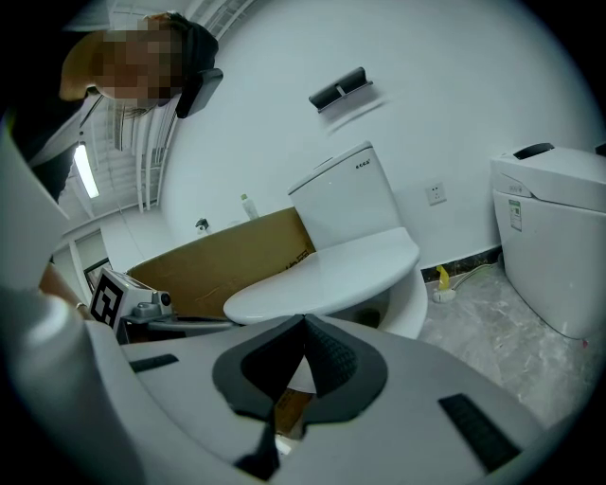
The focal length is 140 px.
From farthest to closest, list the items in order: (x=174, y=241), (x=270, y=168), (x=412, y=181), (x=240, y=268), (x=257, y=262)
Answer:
(x=174, y=241) > (x=270, y=168) > (x=412, y=181) > (x=257, y=262) > (x=240, y=268)

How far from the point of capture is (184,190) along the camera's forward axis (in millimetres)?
1557

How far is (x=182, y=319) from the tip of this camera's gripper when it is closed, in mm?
163

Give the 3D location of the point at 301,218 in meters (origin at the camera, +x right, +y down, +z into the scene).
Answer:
(-0.012, -0.107, 0.578)

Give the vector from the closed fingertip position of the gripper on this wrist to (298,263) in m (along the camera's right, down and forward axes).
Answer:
(-0.015, 0.019, 0.424)

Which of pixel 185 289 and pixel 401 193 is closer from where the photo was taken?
pixel 185 289

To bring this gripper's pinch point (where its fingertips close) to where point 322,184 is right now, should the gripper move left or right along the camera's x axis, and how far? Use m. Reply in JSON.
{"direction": "right", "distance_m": 0.070}

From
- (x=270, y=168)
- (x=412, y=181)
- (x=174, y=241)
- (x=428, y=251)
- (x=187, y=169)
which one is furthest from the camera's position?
(x=174, y=241)

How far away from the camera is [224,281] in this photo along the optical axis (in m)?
0.318

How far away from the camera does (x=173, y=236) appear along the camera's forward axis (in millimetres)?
2593

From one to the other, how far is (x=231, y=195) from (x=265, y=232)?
88.9 centimetres

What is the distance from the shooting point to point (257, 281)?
0.390 metres

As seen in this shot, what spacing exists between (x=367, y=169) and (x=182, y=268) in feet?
1.807

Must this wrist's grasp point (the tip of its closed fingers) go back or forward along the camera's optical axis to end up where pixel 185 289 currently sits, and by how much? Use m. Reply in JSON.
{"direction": "forward", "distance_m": 0.135}

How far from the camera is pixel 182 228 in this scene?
206.6cm

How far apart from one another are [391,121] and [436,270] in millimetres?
756

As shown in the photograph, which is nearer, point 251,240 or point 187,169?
point 251,240

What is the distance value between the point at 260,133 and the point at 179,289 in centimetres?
96.4

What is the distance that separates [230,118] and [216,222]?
3.256 ft

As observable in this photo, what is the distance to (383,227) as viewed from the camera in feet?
1.410

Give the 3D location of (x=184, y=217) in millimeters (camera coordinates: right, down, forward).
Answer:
(-1887, -426, 1841)

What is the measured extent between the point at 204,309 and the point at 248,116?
3.738 feet

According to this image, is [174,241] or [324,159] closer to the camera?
[324,159]

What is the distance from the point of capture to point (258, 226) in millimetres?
446

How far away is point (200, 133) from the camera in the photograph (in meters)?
1.024

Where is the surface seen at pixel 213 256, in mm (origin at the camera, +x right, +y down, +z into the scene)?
(-219, 28, 310)

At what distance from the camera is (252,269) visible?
389mm
